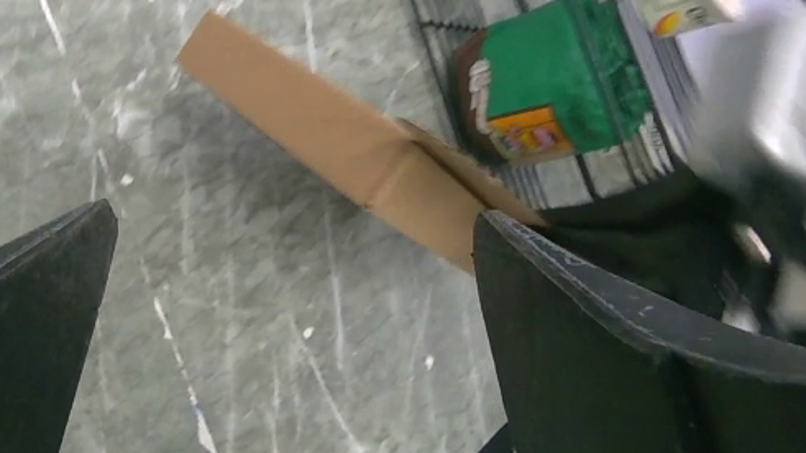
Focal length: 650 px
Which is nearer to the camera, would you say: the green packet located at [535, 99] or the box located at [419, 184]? the box
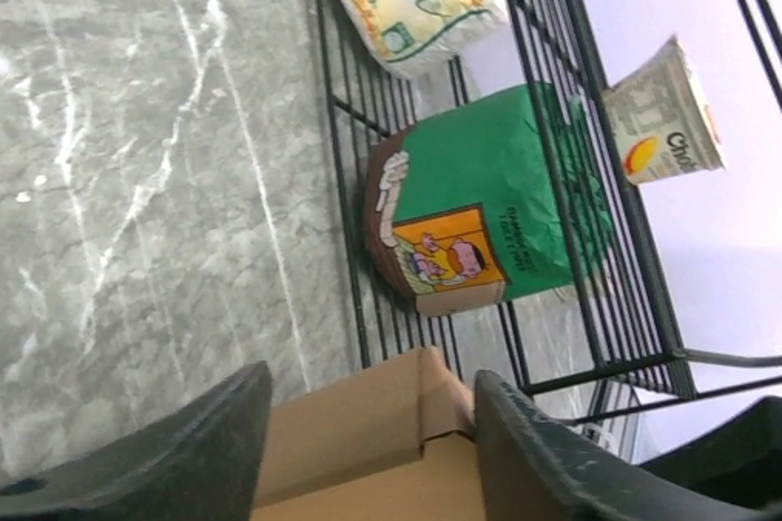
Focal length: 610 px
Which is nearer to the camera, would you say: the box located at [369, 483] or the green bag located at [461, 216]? the box
